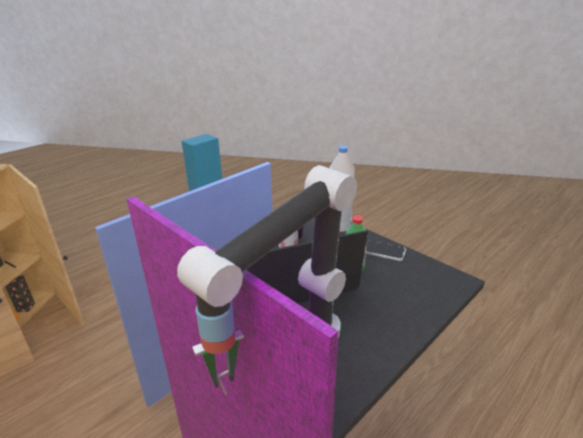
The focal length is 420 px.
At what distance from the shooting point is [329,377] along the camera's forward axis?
2.336 ft

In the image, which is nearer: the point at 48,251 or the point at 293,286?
the point at 293,286

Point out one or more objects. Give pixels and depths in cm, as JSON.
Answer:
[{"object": "phone", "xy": [385, 250], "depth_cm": 143.2}]

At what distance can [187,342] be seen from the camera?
3.805 feet

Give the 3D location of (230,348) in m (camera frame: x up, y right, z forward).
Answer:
(-0.254, -0.119, 0.829)

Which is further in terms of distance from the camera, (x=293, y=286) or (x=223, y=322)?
(x=293, y=286)

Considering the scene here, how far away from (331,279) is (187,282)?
372mm

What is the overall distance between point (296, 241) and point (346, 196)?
562mm

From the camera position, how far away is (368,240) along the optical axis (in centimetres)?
148.7

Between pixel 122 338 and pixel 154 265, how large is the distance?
1.290 m

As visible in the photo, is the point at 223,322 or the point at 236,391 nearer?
the point at 223,322

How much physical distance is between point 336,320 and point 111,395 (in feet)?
4.363

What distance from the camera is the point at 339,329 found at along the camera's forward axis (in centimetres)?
108.7

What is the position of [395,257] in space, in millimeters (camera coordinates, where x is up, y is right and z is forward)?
(-128, 345, 1394)

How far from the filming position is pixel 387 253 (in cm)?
141.8

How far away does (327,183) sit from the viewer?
88.6 centimetres

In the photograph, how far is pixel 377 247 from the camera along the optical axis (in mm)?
1447

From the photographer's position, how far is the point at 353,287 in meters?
1.259
